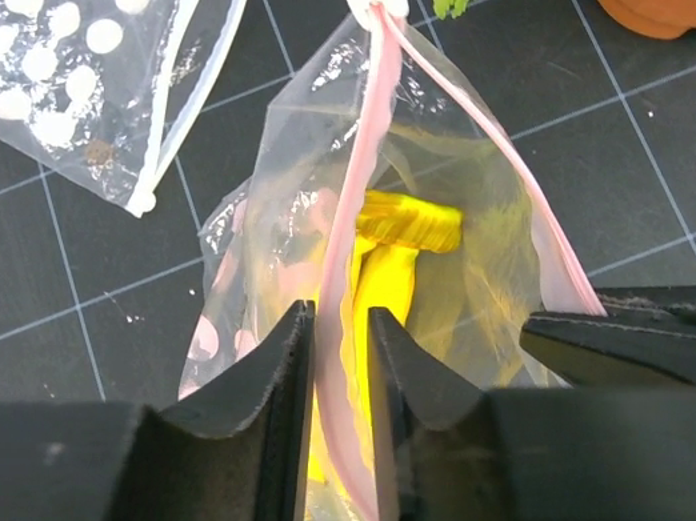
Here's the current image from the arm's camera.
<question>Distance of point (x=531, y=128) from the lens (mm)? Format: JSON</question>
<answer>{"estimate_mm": 369}</answer>
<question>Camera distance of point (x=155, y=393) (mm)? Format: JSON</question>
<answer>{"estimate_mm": 371}</answer>
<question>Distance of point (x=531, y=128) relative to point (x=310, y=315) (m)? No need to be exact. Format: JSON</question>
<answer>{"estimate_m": 0.29}</answer>
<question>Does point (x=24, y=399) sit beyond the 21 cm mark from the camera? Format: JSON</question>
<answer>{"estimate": true}</answer>
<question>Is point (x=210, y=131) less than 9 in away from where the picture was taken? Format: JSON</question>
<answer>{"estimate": false}</answer>
